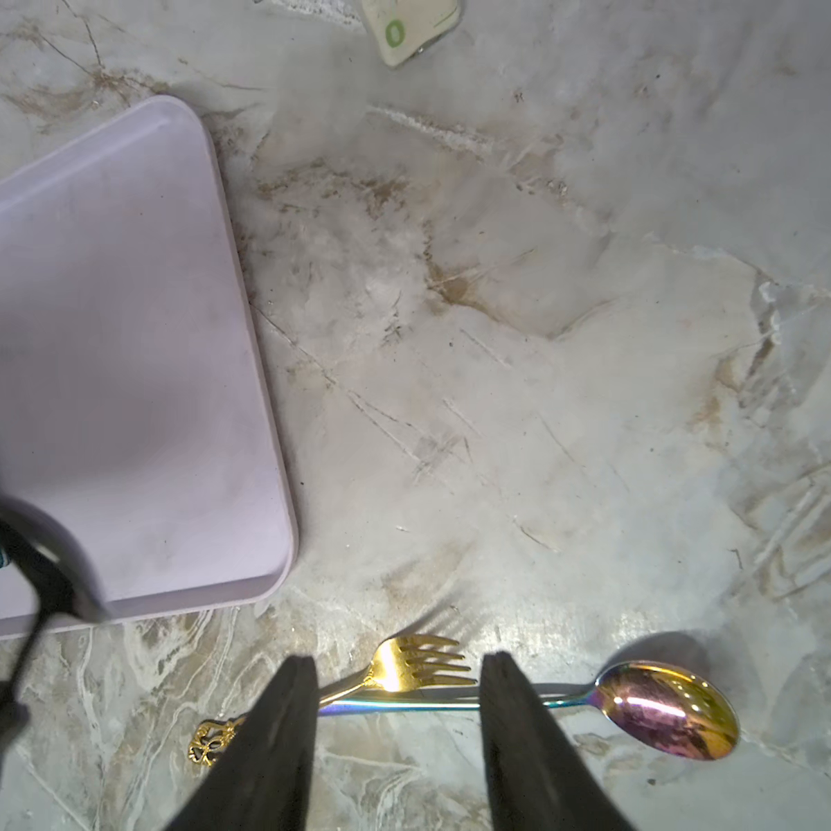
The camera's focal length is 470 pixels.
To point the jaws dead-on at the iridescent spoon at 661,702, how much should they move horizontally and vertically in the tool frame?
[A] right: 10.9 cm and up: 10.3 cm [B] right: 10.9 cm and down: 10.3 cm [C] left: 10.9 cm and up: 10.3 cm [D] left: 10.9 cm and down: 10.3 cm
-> [B]
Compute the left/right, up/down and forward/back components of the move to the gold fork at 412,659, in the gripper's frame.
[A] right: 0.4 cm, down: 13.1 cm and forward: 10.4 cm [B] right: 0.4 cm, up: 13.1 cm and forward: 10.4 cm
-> [A]
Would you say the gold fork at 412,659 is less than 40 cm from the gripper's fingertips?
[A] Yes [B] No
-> [A]
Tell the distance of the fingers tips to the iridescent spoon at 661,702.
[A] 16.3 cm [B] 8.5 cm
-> [A]
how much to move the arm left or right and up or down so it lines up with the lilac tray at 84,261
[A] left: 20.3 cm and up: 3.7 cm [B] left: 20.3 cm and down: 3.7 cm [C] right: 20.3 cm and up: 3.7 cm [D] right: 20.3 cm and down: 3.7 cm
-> [A]
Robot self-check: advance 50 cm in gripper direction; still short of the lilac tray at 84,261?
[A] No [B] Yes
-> [A]
